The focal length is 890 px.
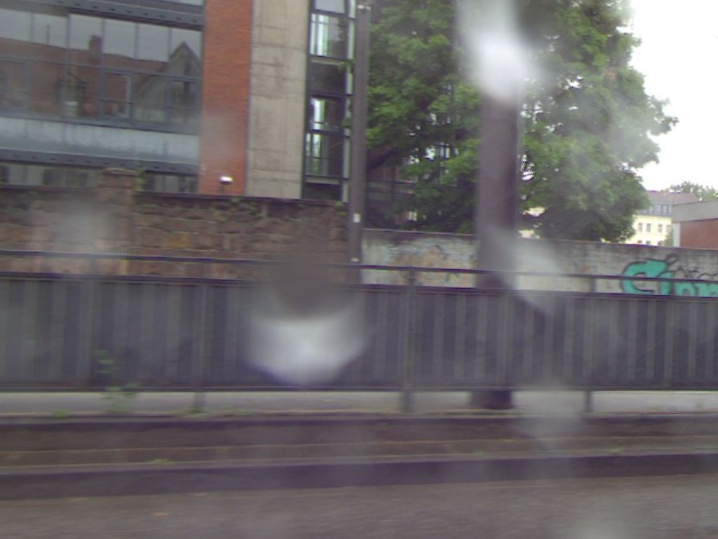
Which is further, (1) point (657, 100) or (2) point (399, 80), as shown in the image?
(1) point (657, 100)

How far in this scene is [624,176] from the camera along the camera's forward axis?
22842 mm

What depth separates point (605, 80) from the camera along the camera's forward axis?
22579 mm

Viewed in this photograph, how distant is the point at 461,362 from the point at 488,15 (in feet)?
8.29

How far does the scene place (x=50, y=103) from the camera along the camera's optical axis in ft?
73.1

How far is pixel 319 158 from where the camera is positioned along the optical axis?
30.5 m

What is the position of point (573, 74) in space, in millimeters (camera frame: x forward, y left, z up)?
(23328, -5789, 5059)

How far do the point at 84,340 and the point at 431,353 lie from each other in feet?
7.62

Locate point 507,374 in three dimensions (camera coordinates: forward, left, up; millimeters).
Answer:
(6691, -1134, -768)

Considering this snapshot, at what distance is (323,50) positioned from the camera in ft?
90.4

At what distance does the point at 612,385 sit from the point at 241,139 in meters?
17.9

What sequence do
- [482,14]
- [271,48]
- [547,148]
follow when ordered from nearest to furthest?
[482,14] < [547,148] < [271,48]

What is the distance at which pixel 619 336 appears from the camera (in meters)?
6.69

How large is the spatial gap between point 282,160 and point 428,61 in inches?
231

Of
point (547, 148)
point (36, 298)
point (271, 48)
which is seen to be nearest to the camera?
point (36, 298)

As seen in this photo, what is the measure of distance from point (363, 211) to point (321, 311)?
9371 millimetres

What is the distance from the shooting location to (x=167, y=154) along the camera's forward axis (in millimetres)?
22738

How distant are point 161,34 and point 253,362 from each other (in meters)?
21.4

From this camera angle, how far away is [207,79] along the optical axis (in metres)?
23.1

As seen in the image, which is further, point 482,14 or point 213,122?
point 213,122

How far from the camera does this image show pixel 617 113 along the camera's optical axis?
23238 millimetres

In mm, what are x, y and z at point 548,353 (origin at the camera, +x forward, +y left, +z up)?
(6577, -1431, -610)

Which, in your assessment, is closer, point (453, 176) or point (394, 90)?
point (394, 90)
